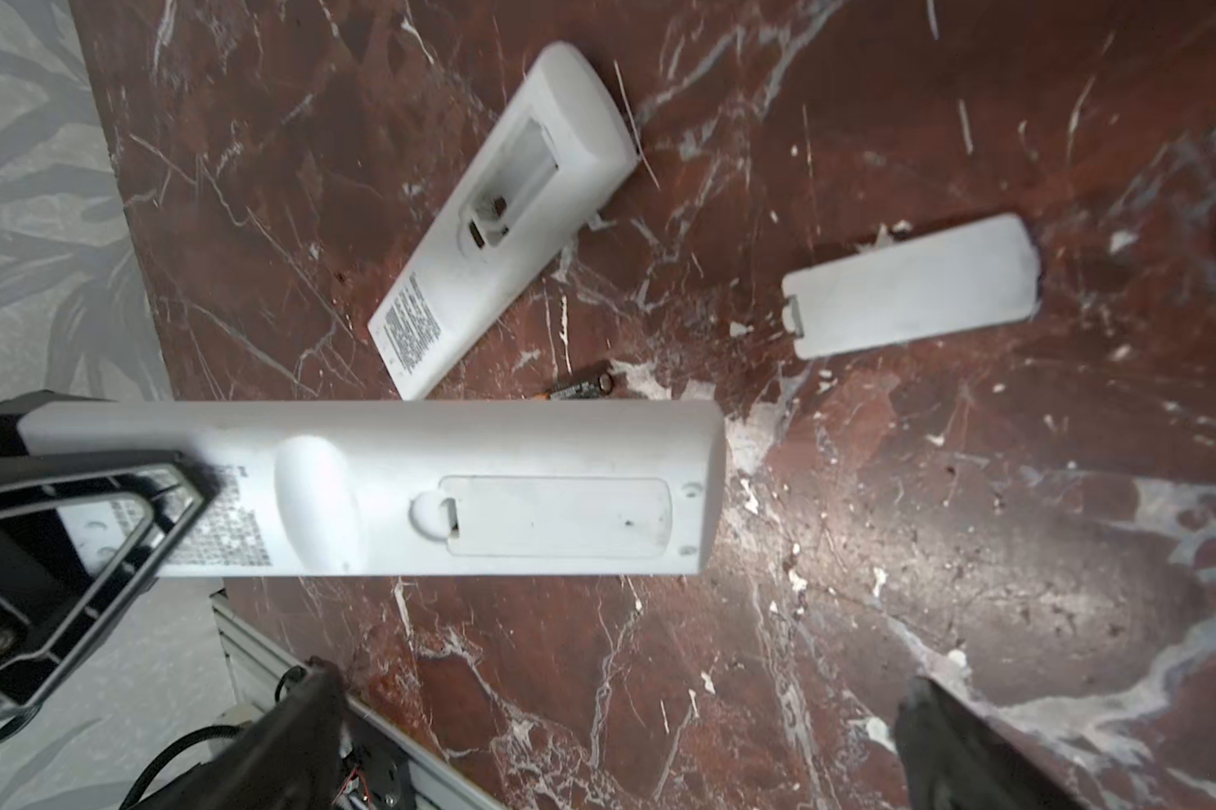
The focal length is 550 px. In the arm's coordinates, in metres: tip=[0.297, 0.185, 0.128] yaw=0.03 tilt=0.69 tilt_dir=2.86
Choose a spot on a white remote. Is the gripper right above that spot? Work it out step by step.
White remote: pixel (482, 484)
Where the gripper would land: (824, 467)
Error right in the image: about -0.057 m
Error up in the image: about 0.014 m (as if seen from straight overhead; perspective puts the point's pixel below the landing spot)
Image right, in the arm's axes = (cos(yaw), sin(yaw)) = (cos(0.03), sin(0.03)) = (1.000, 0.030)
Image up, in the arm's axes = (-sin(yaw), cos(yaw)) = (-0.030, 1.000)
Move = error right * image right + error up * image up = -0.057 * (1.000, 0.030) + 0.014 * (-0.030, 1.000) = (-0.057, 0.012) m
New position = tip + move = (0.297, 0.185) + (-0.057, 0.012) = (0.240, 0.197) m
Distance to move = sqrt((-0.057)^2 + 0.012^2) = 0.058 m
Lined up (within 0.02 m)? 0.058 >= 0.02, so no
